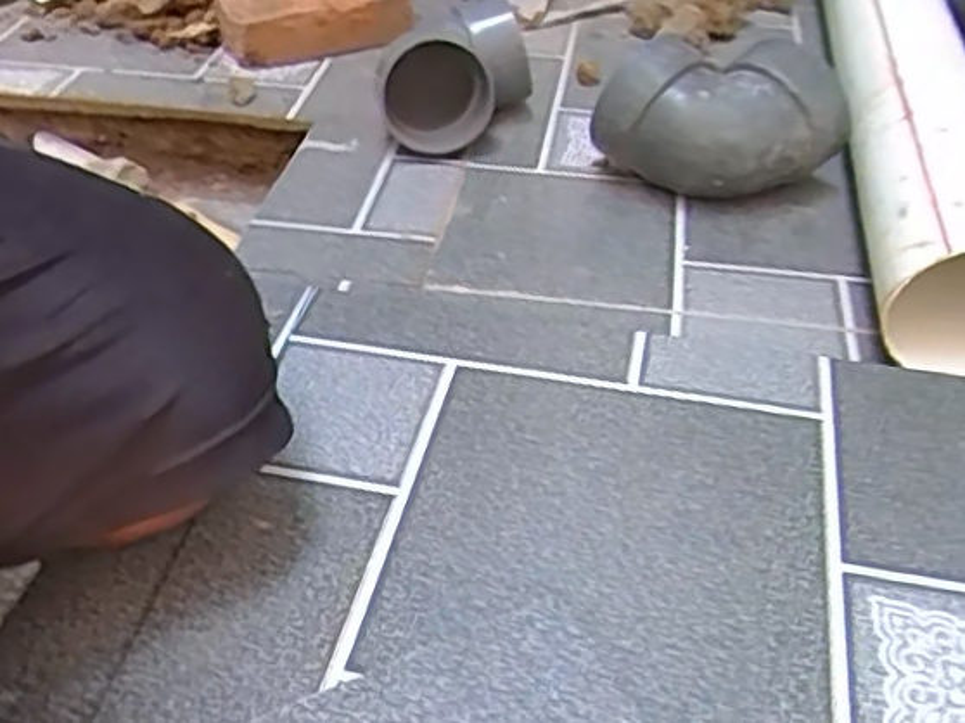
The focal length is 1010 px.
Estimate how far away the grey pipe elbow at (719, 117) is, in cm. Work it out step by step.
Edge pixels: (590, 115), (850, 120)
Real size ≈ 17.5 cm
Apparent size = √((850 - 590)² + (120 - 115)²) = 260 px
Depth = focal length × real size / apparent size = 1010 × 17.5 / 260 = 68.0 cm
